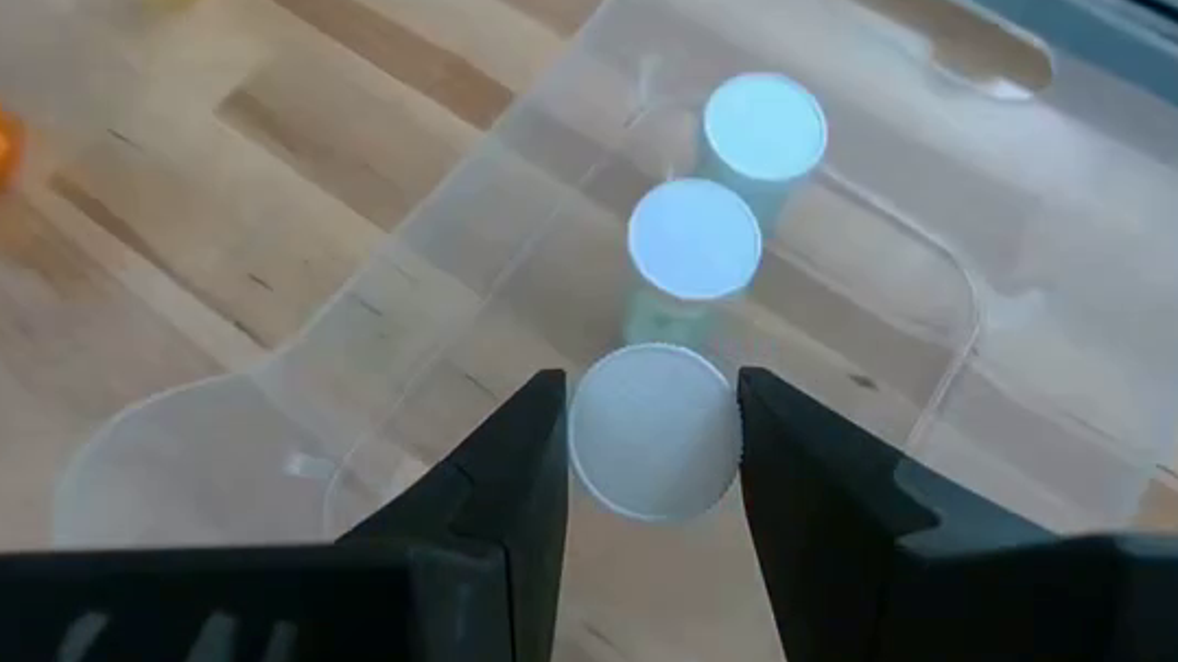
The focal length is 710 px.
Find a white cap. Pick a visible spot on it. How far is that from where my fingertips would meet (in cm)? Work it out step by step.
Where the fingertips would meet: at (666, 397), depth ≈ 10.9 cm
White cap: at (654, 411), depth ≈ 9.7 cm
Ahead = object depth - fingertip depth = 9.7 - 10.9 = -1.2 cm
Right of the fingertips ≈ -0.3 cm
Down from the fingertips ≈ 0.0 cm
Distance = √(ahead² + right² + down²) = √((-1.2)² + (-0.3)² + 0.0²) = 1.2 cm
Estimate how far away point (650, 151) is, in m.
0.222
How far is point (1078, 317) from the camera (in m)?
0.211
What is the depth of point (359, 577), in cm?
3.5
